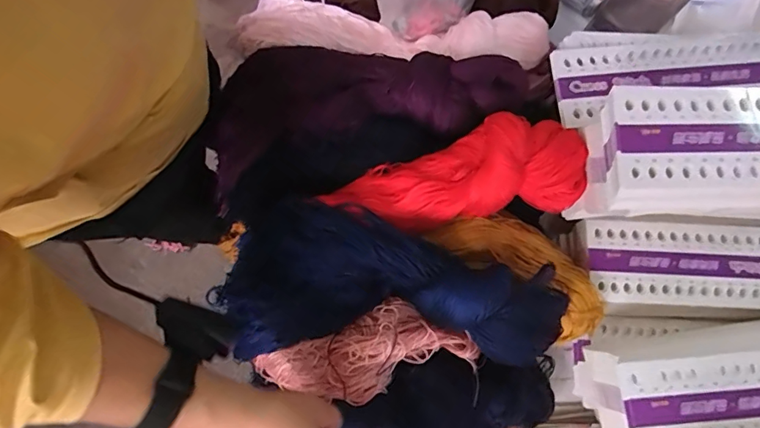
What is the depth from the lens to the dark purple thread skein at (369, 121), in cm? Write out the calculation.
Edges: (218, 166), (527, 73)
Actual size across the line of sight ≈ 35.4 cm
Size in the image = √((527 - 218)² + (166 - 73)²) = 323 px
Focal length ≈ 480 px
Distance = focal length · actual size / size in the image = 480 · 35.4 / 323 = 52.6 cm
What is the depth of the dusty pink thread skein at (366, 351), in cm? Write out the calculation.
Edges: (281, 388), (466, 334)
Actual size across the line of sight ≈ 19.2 cm
Size in the image = √((466 - 281)² + (388 - 334)²) = 193 px
Distance = focal length · actual size / size in the image = 480 · 19.2 / 193 = 47.8 cm
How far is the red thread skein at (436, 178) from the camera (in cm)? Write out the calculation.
Edges: (318, 197), (585, 166)
Actual size across the line of sight ≈ 25.6 cm
Size in the image = √((585 - 318)² + (197 - 166)²) = 269 px
Distance = focal length · actual size / size in the image = 480 · 25.6 / 269 = 45.7 cm
